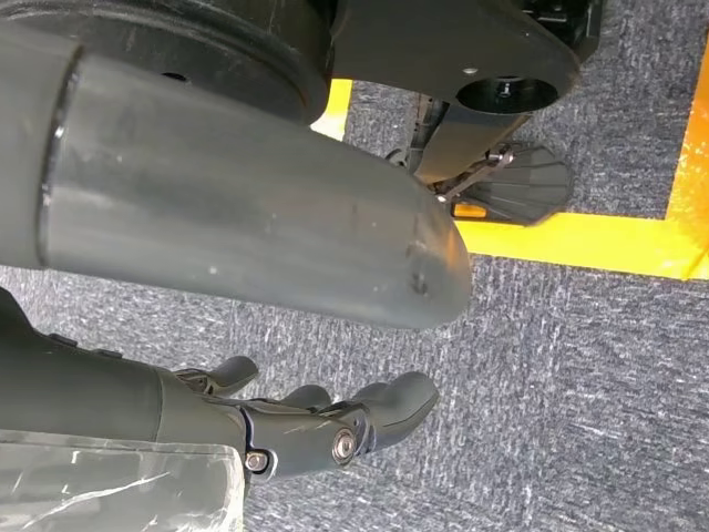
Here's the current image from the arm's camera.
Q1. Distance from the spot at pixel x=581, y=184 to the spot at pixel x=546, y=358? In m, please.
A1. About 0.207 m

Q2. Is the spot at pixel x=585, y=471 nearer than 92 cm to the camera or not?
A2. Yep

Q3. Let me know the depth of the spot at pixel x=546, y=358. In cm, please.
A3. About 58.6 cm

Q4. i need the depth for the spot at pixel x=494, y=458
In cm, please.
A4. About 60.6 cm

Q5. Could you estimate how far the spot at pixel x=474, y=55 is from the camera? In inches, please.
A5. About 8.3 in

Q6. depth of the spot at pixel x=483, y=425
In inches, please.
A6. About 24.1 in

